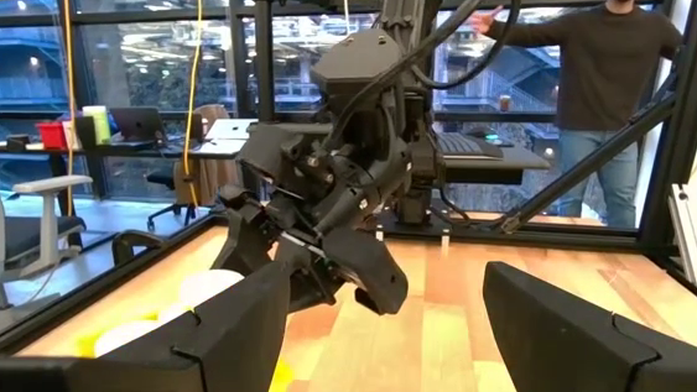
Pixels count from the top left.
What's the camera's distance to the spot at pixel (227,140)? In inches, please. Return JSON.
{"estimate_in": 85.7}
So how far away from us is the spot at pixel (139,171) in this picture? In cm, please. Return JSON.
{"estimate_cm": 337.9}
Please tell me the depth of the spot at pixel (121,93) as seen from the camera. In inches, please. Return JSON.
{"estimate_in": 133.5}
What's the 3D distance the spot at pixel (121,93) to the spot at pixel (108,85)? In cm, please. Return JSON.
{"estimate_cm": 13.3}
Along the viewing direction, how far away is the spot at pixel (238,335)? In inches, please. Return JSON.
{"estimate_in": 2.8}
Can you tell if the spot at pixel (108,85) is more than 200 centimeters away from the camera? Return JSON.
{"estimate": true}
